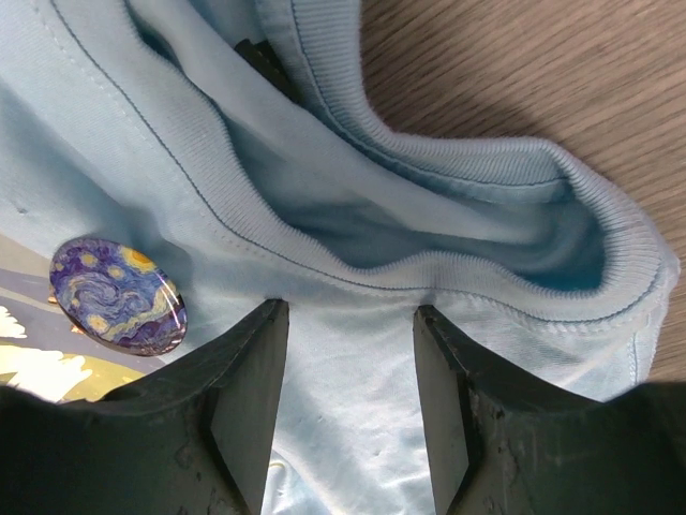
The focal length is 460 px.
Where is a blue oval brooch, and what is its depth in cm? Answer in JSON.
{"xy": [116, 296], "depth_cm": 14.3}
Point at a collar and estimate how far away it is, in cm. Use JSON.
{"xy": [545, 295], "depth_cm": 12.2}
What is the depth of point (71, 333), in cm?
17.9
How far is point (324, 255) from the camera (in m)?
0.128
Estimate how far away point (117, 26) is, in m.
0.098
